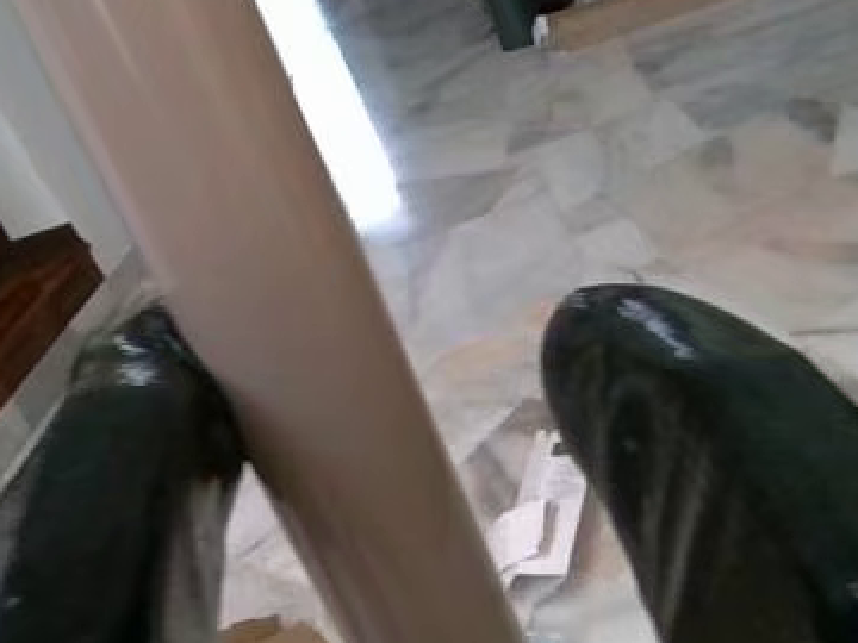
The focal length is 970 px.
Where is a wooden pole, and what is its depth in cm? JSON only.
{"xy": [258, 298], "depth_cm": 8.7}
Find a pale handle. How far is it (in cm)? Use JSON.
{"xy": [258, 346], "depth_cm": 8.9}
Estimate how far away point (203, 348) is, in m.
0.090
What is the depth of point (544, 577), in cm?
104.3
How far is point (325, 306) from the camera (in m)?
0.088
